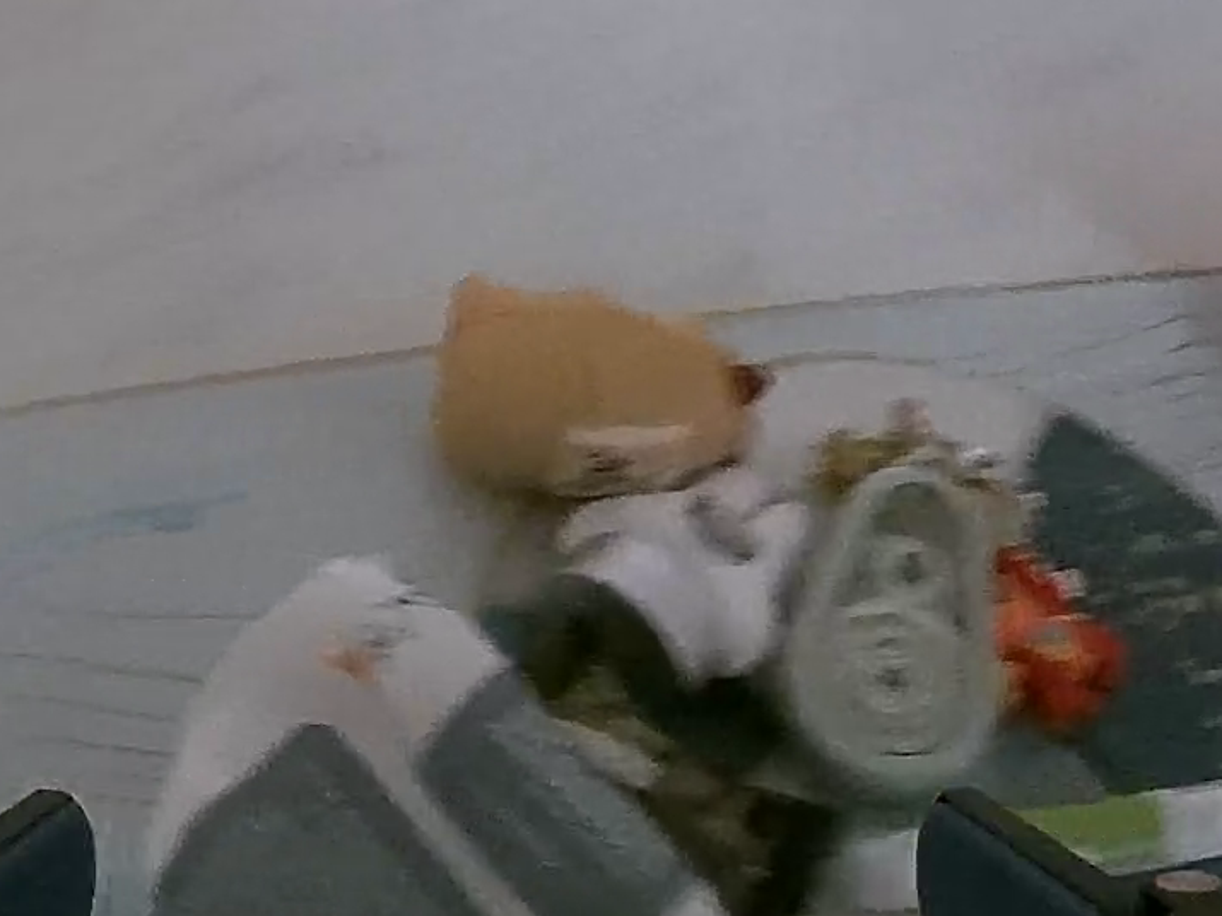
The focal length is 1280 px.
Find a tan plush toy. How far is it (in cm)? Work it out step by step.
Position in the image: (573, 395)
Edge pixels: (440, 378), (747, 415)
Apparent size = sqrt((747 - 440)^2 + (415 - 378)^2) = 309 px
Actual size ≈ 7.3 cm
Depth = focal length * actual size / apparent size = 1280 * 7.3 / 309 = 30.2 cm
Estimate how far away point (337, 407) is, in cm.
32.6
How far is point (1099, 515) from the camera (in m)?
0.335
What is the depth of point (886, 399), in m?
0.354
